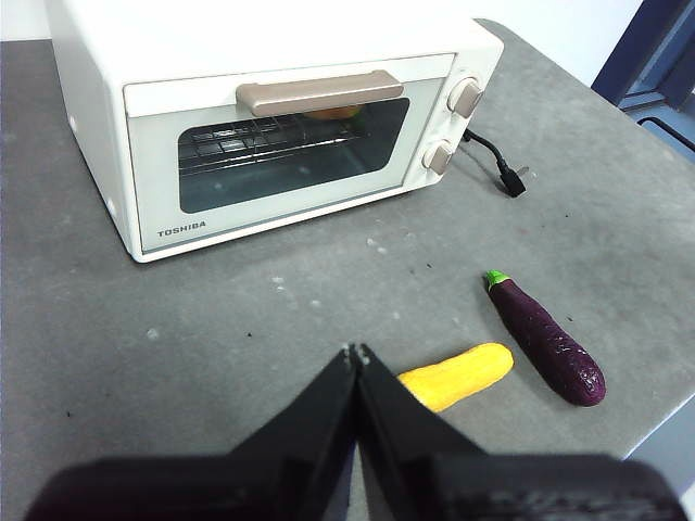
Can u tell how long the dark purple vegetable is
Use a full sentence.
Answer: The overall length of the dark purple vegetable works out to 14.8 centimetres.
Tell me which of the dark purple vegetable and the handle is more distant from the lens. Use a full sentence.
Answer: As for the dark purple vegetable and the handle, the farther away is the dark purple vegetable.
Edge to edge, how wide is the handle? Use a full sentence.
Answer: The handle measures 2.3 centimetres across.
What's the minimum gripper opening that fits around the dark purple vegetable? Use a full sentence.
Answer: The estimated width of the dark purple vegetable is 4.0 centimetres.
